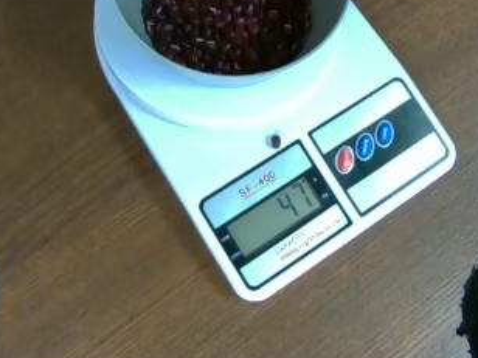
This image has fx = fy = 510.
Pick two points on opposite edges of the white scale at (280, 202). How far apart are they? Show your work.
True size ≈ 15.2 cm
Edge pixels: (152, 155), (365, 20)
Size in pixels = √((365 − 152)² + (155 − 20)²) = 252 px
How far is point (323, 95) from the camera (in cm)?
29.4
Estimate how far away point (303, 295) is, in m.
0.28
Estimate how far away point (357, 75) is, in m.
0.30
